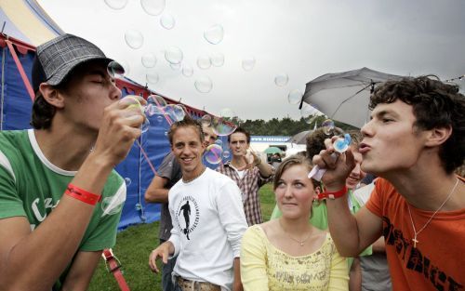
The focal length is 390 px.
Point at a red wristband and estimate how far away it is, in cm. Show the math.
Location: (82, 194)
Edge pixels: (66, 189), (99, 201)
Span in pixels = √((99 − 66)² + (201 − 189)²) = 35 px
True span ≈ 7.3 cm
Depth = focal length × true span ÷ span in pixels = 390 × 7.3 ÷ 35 = 81.3 cm
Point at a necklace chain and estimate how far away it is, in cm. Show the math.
Location: (431, 217)
Edge pixels: (412, 241), (458, 178)
Span in pixels = √((458 − 412)² + (241 − 178)²) = 78 px
True span ≈ 21.2 cm
Depth = focal length × true span ÷ span in pixels = 390 × 21.2 ÷ 78 = 106.0 cm
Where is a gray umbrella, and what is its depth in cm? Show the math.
Location: (345, 94)
Edge pixels: (302, 101), (401, 77)
Span in pixels = √((401 − 302)² + (101 − 77)²) = 102 px
True span ≈ 70.2 cm
Depth = focal length × true span ÷ span in pixels = 390 × 70.2 ÷ 102 = 268.4 cm
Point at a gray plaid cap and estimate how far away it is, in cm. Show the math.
Location: (65, 57)
Edge pixels: (33, 72), (96, 46)
Span in pixels = √((96 − 33)² + (72 − 46)²) = 68 px
True span ≈ 17.8 cm
Depth = focal length × true span ÷ span in pixels = 390 × 17.8 ÷ 68 = 102.1 cm
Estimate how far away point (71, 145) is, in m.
0.994
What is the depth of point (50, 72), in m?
0.989
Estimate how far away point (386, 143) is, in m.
1.059
